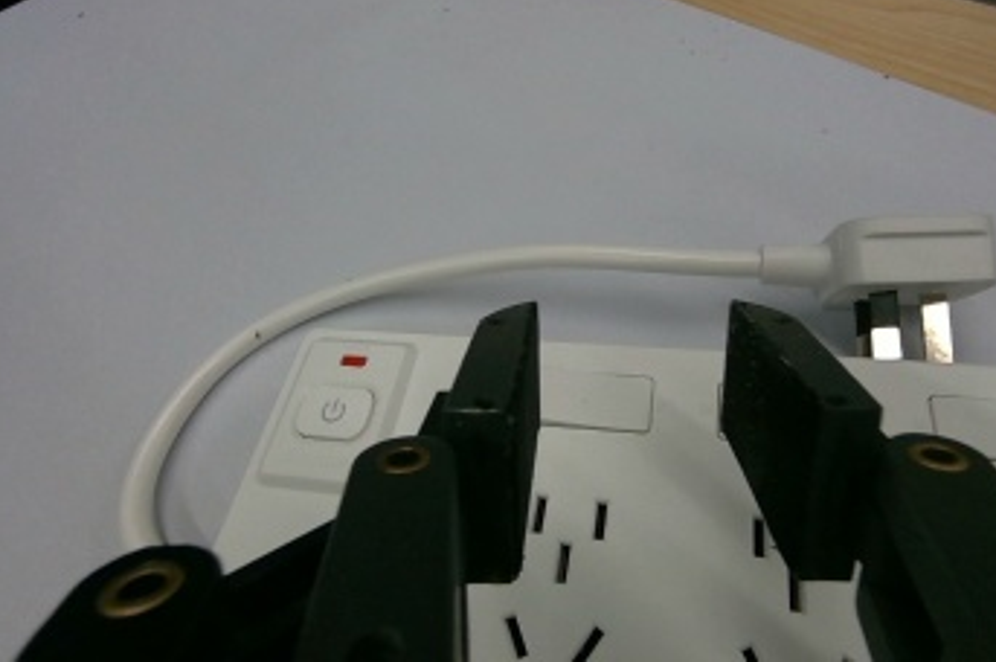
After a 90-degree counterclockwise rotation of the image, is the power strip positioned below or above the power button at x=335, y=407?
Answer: above
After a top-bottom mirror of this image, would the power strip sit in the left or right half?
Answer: right
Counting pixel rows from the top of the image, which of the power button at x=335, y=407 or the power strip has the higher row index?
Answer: the power strip
